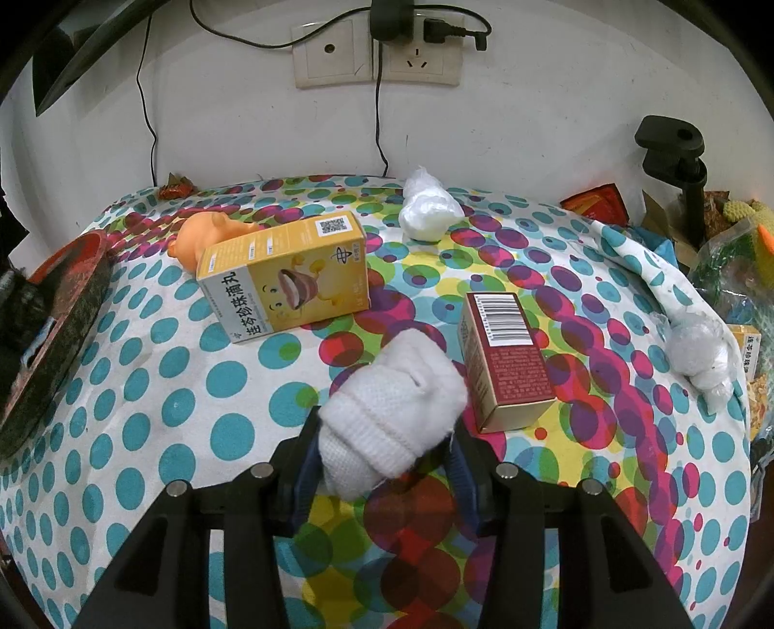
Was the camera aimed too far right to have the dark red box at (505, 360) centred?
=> no
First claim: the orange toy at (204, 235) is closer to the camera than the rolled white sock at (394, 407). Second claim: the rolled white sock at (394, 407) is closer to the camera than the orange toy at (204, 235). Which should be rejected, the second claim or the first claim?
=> the first claim
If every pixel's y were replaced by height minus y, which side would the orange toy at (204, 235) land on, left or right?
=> left
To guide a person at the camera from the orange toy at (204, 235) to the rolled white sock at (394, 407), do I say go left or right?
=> right
